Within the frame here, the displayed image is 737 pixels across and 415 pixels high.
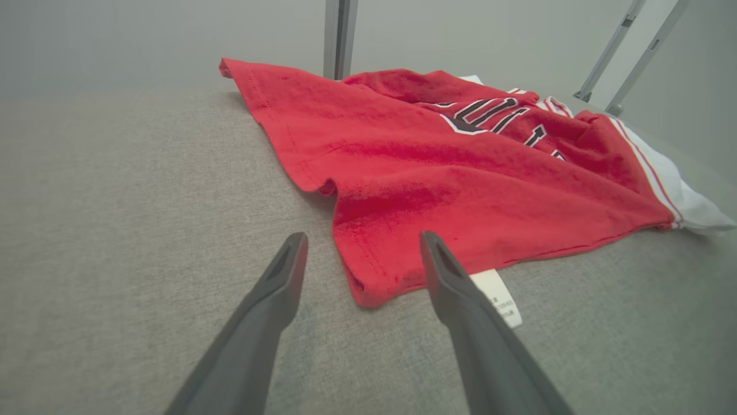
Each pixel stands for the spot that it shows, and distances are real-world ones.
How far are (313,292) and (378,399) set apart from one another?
51 millimetres

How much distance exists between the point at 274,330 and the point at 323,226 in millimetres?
90

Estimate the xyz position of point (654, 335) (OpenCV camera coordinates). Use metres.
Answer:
(0.159, 0.074, 0.149)

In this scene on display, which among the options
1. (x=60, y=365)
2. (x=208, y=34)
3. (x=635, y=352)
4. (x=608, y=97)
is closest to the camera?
(x=60, y=365)

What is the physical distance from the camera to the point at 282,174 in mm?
189

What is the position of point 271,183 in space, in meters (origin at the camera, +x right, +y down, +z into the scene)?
(-0.061, -0.012, 0.181)

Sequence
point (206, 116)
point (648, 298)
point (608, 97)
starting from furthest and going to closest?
point (608, 97) > point (206, 116) > point (648, 298)

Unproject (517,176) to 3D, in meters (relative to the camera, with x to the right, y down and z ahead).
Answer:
(0.114, -0.019, 0.215)

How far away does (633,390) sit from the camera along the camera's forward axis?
0.417 feet

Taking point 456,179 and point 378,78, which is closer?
point 456,179

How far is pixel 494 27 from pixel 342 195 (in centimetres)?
81.3

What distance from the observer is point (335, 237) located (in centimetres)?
15.1

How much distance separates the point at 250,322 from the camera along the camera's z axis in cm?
6.7

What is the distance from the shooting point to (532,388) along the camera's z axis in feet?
0.172

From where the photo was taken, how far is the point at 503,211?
18.6cm

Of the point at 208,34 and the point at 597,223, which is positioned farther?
the point at 208,34

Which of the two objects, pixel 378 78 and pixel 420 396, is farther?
pixel 378 78

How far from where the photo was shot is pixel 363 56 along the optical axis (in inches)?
25.91

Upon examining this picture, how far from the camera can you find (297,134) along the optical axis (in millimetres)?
215

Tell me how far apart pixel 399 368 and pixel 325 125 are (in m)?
0.180

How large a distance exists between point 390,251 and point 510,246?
0.072 metres

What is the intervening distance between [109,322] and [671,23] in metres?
1.318

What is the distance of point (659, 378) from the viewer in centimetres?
13.3
